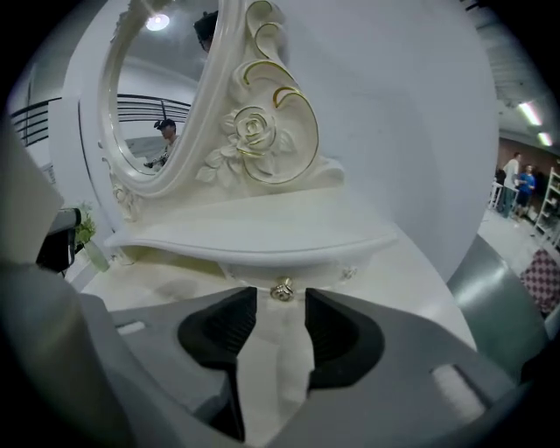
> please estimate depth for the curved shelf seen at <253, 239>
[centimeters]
10.9 centimeters
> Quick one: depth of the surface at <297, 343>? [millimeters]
107 millimeters
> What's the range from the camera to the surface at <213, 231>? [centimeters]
13.7 centimeters
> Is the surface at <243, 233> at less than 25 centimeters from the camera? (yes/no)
Yes
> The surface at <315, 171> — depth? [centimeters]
18.2 centimeters
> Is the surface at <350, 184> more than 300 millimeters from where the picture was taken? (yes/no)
No
